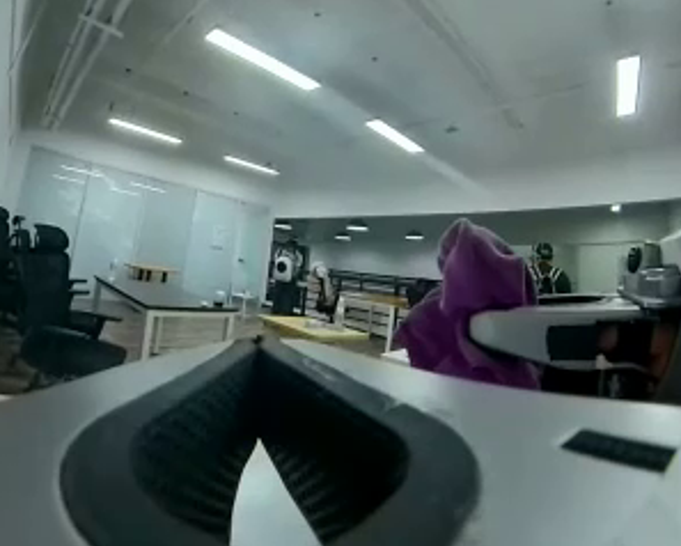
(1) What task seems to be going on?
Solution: Handling a purple cloth
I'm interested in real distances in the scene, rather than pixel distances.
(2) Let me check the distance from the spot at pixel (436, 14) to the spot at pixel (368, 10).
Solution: 0.67 meters.
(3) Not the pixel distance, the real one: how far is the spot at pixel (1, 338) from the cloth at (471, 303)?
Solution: 3.78 meters.
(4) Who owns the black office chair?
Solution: I can't tell from the photo who owns the chair.
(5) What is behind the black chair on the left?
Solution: A glass-like panelled wall is behind the black chair.
